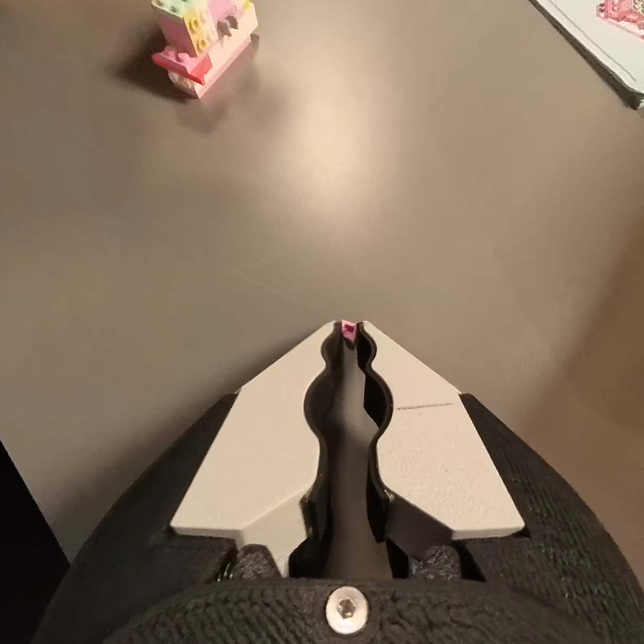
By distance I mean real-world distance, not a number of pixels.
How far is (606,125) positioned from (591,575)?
218mm

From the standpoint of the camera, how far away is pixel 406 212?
0.573 ft

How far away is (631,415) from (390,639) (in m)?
0.14

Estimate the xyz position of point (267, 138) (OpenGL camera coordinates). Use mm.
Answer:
(-26, 91, -197)

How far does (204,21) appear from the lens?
0.622 ft

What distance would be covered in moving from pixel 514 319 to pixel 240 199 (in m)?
0.14

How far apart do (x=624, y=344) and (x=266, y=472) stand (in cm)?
15.7

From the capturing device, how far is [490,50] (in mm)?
207

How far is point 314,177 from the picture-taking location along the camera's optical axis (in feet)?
0.61

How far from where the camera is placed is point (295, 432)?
8.3 cm

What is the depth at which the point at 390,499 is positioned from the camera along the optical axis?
0.214 ft

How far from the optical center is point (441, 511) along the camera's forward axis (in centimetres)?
6.2

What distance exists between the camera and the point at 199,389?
15.2cm

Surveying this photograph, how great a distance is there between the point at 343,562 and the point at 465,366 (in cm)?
8.9

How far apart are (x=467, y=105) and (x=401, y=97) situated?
0.112 ft

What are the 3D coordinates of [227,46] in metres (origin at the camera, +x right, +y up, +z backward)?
(-0.047, 0.140, -0.210)

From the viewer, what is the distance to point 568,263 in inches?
6.21

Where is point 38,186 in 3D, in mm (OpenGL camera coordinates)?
(-136, 63, -196)
